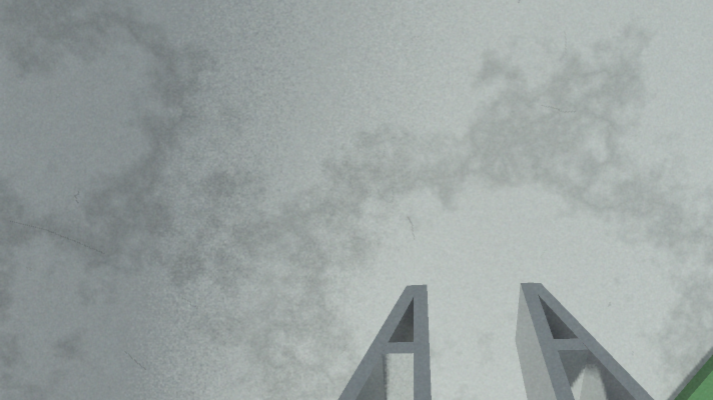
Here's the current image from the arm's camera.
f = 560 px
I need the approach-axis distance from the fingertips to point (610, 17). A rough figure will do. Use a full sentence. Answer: Along the gripper's pointing direction, point (610, 17) lies ahead of the fingertips by 5 centimetres.
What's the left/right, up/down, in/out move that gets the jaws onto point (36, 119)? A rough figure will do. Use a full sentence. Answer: The fingertips will meet point (36, 119) after a gripper-frame move of 10 centimetres to the left, 2 centimetres up and 4 centimetres forward.
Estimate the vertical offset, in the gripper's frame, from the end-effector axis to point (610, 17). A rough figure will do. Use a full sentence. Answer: In the wrist view, the vertical jog that puts the tool tip in line with point (610, 17) is 4 centimetres up.
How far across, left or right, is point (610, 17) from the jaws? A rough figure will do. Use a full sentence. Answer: Taken left-right from the claw, point (610, 17) is located 4 centimetres to the right.
